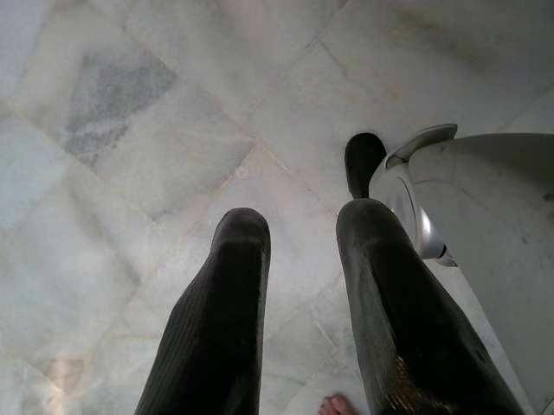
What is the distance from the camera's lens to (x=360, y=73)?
22.25 inches

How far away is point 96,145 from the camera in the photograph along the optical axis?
2.079 ft

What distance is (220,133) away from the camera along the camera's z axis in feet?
1.989

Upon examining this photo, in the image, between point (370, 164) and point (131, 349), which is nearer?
point (370, 164)

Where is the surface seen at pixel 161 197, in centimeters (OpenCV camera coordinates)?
(-21.5, -1.7, 63.8)

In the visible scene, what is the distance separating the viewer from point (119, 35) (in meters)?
0.593

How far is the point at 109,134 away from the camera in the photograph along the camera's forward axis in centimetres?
62.7

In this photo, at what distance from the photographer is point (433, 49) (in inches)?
21.51

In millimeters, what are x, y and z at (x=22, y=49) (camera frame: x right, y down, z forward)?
(-457, -281, 617)

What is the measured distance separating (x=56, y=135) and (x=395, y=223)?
0.720 m

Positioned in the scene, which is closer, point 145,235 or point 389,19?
point 389,19

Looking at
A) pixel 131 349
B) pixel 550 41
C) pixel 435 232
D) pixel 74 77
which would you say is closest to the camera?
pixel 435 232

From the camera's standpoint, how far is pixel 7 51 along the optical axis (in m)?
0.621

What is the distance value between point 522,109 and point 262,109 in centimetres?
42.0

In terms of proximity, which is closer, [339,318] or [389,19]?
[389,19]

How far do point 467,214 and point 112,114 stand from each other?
62.0 cm

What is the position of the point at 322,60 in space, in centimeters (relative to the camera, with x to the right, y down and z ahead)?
(7.2, -23.9, 56.7)

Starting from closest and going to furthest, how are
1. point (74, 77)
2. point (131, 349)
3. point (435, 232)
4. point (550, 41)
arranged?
1. point (435, 232)
2. point (550, 41)
3. point (74, 77)
4. point (131, 349)

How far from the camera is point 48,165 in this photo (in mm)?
652

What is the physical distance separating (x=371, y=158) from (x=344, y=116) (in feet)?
0.282

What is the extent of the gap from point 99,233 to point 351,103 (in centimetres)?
52.5

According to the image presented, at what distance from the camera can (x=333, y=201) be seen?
0.608 meters

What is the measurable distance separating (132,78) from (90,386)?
63.5 centimetres
